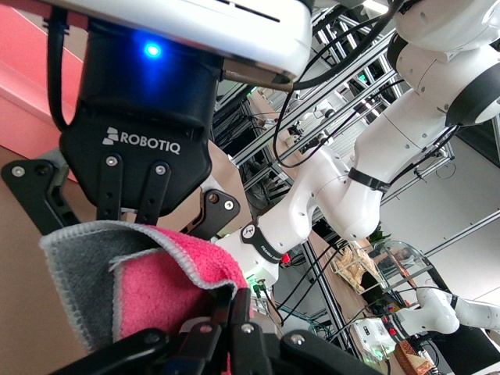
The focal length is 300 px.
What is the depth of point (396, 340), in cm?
132.2
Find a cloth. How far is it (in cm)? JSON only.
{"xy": [127, 277], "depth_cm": 15.4}
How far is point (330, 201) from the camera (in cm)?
69.0
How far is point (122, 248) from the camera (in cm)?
16.2
